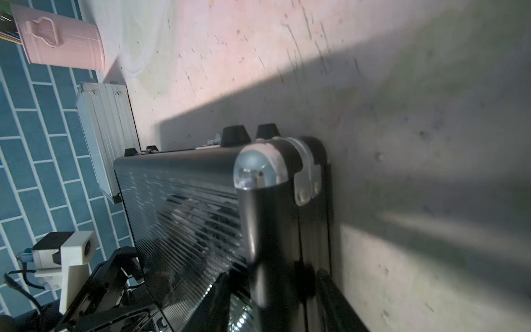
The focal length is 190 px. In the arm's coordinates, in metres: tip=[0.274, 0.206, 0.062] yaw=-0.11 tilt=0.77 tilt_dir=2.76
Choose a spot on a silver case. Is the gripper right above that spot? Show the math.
Silver case: pixel (106, 138)
Where the gripper would land: (266, 275)
Error right in the image ≈ -0.391 m
Error up in the image ≈ 0.029 m
Image right, in the arm's axes = (cos(yaw), sin(yaw)) = (cos(-0.11), sin(-0.11)) = (0.994, -0.110)
Image up, in the arm's axes = (-sin(yaw), cos(yaw)) = (0.110, 0.994)
Move = error right * image right + error up * image up = -0.391 * (0.994, -0.110) + 0.029 * (0.110, 0.994) = (-0.385, 0.072) m
Goal = tip + move = (0.274, 0.206) + (-0.385, 0.072) = (-0.111, 0.278) m
Distance to move = sqrt((-0.385)^2 + 0.072^2) = 0.392 m
Lined up (within 0.02 m)? 0.392 >= 0.02, so no
